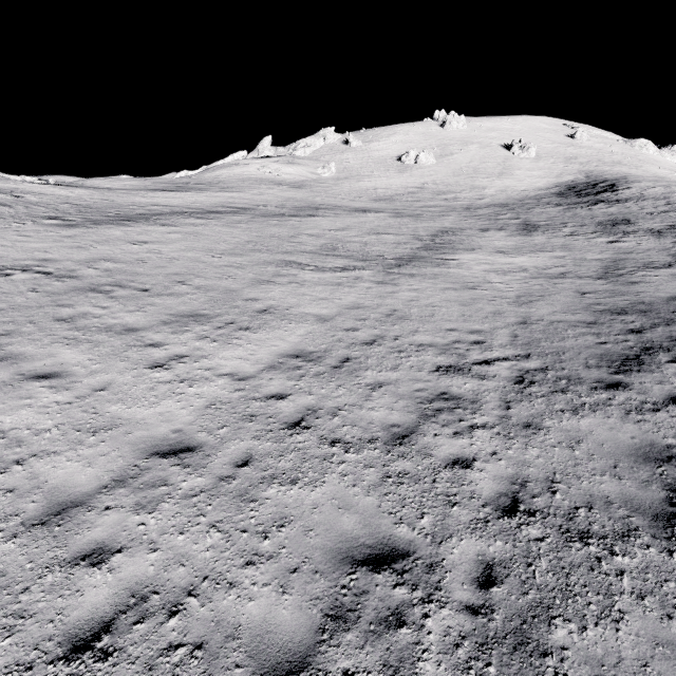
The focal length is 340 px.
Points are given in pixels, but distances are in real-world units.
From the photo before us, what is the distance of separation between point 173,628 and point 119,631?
606 millimetres

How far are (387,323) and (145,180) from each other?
55112 mm

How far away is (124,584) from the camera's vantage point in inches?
170

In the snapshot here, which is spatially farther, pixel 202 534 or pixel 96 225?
pixel 96 225

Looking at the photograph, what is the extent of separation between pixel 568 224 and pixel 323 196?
30.4 metres

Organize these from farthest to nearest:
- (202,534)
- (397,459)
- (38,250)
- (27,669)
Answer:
(38,250), (397,459), (202,534), (27,669)

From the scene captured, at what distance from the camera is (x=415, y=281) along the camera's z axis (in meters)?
15.8

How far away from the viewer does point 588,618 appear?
4.03 m

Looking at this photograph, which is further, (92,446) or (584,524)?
(92,446)

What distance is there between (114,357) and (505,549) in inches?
371

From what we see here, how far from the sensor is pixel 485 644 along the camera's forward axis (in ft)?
12.6

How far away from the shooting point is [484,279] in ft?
53.7

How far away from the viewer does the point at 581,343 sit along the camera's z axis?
10.4m

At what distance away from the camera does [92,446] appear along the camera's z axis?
6.29 m

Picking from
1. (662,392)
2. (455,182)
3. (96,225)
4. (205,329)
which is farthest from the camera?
(455,182)

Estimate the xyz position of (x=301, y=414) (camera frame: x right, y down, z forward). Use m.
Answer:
(-0.79, 1.66, 7.34)

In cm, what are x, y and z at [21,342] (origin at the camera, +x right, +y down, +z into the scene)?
(-836, 13, 893)

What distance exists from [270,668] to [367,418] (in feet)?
14.0

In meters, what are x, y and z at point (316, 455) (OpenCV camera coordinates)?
(-0.40, 2.20, 6.30)

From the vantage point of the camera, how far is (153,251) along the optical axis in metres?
16.5

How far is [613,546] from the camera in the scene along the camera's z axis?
15.7 feet

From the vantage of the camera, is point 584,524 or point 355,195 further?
point 355,195

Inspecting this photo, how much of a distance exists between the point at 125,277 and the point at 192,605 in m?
12.8
